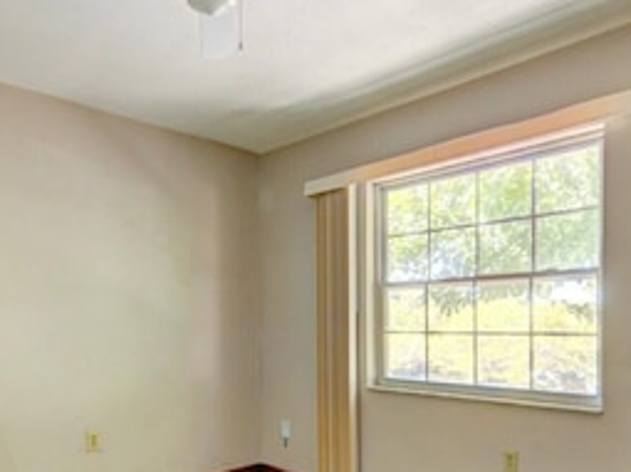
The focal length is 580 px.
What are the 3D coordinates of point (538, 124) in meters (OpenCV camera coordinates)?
(1.02, -0.48, 2.75)

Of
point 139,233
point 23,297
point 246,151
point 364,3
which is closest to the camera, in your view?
point 364,3

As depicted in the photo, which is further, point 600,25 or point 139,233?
point 139,233

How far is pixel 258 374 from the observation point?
4.19 meters

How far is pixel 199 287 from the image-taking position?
393cm

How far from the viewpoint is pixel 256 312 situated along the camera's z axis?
13.9 feet

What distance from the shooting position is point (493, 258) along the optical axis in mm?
3044

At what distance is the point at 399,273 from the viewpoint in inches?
138

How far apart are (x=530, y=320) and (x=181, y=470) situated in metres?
2.41

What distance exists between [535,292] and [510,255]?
0.23 m

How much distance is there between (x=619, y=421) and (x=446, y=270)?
1185 millimetres

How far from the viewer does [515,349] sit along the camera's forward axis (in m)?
2.87

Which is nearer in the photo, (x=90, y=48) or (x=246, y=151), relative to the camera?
(x=90, y=48)

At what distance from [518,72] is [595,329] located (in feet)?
4.26

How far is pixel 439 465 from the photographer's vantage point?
302 cm

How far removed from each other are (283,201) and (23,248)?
1.76m

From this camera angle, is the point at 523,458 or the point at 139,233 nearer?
the point at 523,458

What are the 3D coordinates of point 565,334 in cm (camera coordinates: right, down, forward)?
(118, 50, 269)

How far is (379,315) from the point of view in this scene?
3558 mm

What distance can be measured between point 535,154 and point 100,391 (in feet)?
9.04

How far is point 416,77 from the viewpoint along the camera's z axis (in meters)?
3.19

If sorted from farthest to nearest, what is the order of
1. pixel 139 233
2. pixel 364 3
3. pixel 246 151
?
pixel 246 151
pixel 139 233
pixel 364 3

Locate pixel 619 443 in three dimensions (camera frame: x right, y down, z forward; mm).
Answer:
(1303, 914, 2381)
